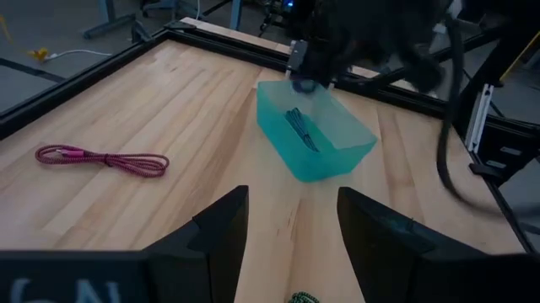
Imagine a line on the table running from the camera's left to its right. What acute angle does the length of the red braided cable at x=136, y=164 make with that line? Approx. 0 deg.
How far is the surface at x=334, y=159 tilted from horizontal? Approx. 89 deg.
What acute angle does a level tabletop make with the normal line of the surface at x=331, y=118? Approx. 2 deg.
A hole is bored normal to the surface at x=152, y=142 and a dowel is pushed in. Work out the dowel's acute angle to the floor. Approx. 90 deg.
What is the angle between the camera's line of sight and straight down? Approx. 50 deg.
